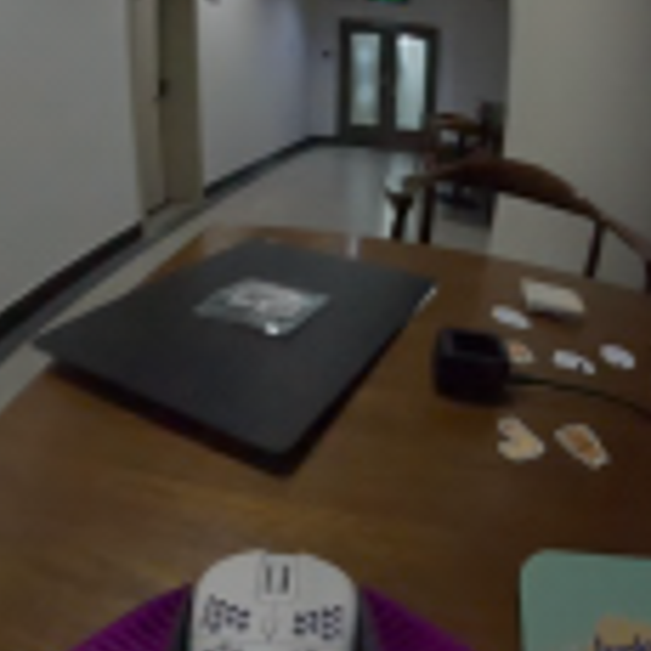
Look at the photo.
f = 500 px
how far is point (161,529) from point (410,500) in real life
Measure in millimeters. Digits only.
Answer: 132
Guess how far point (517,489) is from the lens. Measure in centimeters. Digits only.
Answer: 26.3
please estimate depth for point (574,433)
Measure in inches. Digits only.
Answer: 12.3
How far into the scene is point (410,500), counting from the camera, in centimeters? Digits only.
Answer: 25.1
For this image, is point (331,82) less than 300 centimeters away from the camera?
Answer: no
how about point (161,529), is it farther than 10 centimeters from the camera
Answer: yes
